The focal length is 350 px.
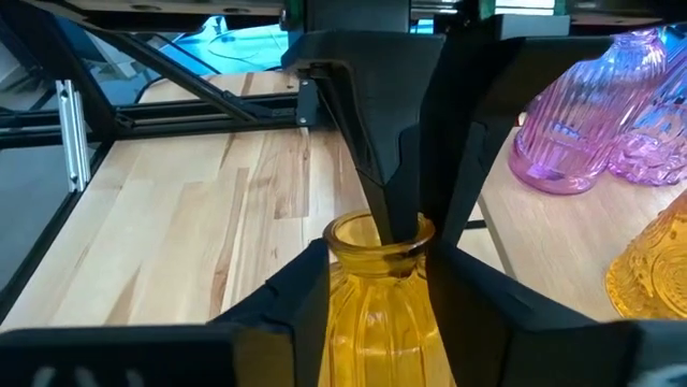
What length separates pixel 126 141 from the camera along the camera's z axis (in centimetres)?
55.3

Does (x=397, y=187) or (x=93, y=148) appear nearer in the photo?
(x=397, y=187)

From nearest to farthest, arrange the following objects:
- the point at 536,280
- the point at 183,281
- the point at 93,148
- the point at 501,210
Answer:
1. the point at 536,280
2. the point at 501,210
3. the point at 183,281
4. the point at 93,148

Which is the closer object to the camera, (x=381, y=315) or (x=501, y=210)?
(x=381, y=315)

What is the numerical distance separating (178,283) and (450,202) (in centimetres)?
36.5

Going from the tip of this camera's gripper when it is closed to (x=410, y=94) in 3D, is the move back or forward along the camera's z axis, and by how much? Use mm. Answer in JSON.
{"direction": "back", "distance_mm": 26}

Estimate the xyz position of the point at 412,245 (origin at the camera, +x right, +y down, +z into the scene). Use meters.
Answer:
(0.018, 0.015, 0.100)

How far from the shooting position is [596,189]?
25.3 centimetres

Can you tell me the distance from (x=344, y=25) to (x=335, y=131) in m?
0.474

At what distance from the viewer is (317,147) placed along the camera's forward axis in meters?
0.521

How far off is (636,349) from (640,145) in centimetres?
26.8

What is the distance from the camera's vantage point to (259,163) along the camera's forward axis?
503 millimetres

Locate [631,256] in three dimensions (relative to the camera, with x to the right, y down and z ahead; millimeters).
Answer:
(152, 33, 186)

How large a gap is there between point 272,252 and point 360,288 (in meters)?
0.320

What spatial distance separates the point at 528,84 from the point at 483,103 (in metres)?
0.012

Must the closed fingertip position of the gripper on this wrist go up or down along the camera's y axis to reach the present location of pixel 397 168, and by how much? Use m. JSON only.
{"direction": "up", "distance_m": 0.026}

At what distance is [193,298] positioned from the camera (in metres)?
0.368

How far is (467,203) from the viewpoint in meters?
0.106

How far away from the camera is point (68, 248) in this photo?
41.7 centimetres

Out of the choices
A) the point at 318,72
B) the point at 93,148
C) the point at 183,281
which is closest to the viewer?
the point at 318,72

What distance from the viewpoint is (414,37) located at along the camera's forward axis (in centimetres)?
7.2

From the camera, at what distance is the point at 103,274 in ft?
1.286

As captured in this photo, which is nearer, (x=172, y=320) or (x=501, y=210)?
(x=501, y=210)

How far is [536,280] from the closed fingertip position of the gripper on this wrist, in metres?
0.146

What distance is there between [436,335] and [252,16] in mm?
98

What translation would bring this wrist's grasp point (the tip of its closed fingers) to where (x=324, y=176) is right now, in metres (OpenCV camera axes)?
(-0.046, -0.043, 0.371)

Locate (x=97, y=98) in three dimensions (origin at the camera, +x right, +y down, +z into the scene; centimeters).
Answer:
(-36.9, -14.0, 50.1)
